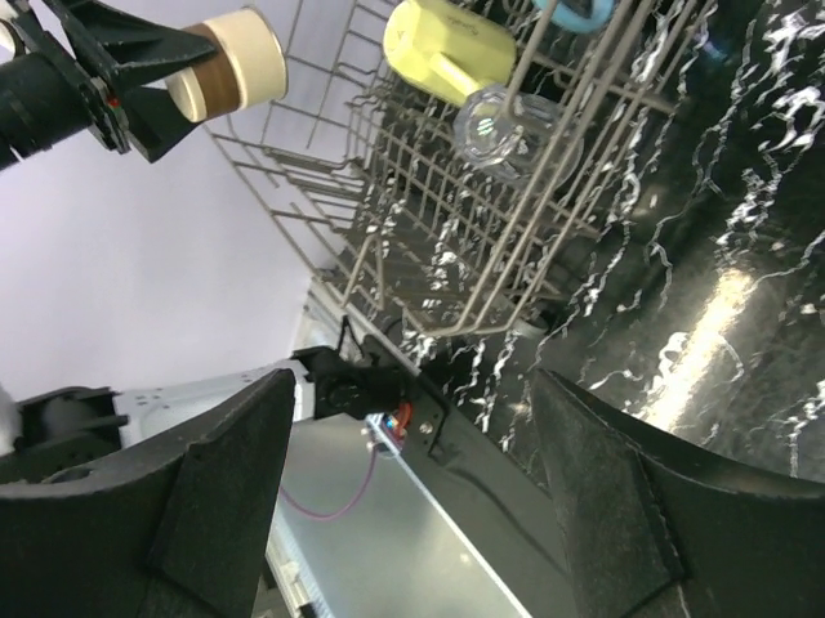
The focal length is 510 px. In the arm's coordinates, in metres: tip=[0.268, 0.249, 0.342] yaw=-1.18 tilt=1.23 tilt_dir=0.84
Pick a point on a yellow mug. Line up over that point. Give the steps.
Yellow mug: at (451, 52)
Spot straight below the gripper: (778, 378)
Error right in the image ≈ -0.188 m
Error up in the image ≈ 0.299 m
Image right, in the arm's axes = (cos(yaw), sin(yaw)) = (cos(-1.18), sin(-1.18)) = (0.381, -0.925)
Image up, in the arm's axes = (-sin(yaw), cos(yaw)) = (0.925, 0.381)
Move = error right * image right + error up * image up = -0.188 * (0.381, -0.925) + 0.299 * (0.925, 0.381) = (0.205, 0.288) m
Goal = tip + move = (0.268, 0.249) + (0.205, 0.288) = (0.473, 0.537) m
Length of the move = sqrt(0.205^2 + 0.288^2) = 0.354 m
Lined up before moving (within 0.02 m)? 0.354 >= 0.02, so no
